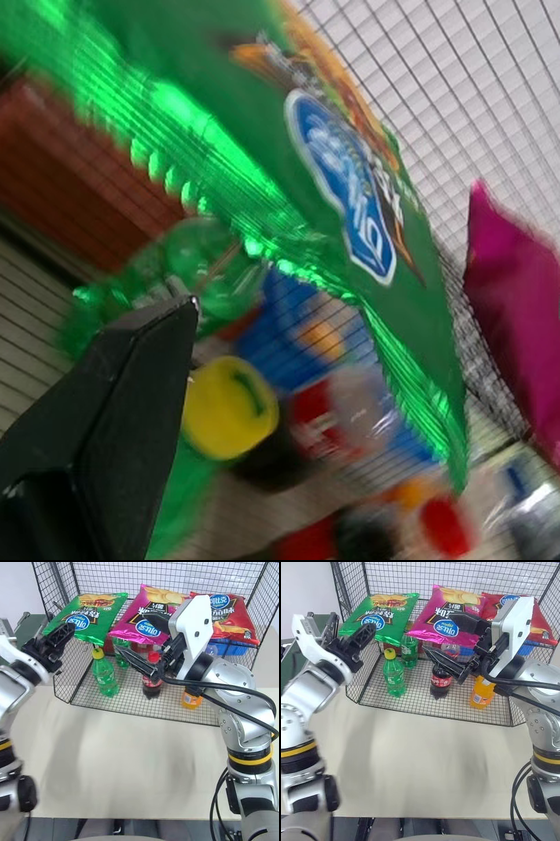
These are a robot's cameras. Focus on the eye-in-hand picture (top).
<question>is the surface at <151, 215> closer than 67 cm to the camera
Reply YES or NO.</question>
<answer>YES</answer>
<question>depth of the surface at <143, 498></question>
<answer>8.0 cm from the camera.</answer>
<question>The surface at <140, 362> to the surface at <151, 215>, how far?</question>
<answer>It's about 29.9 cm.</answer>
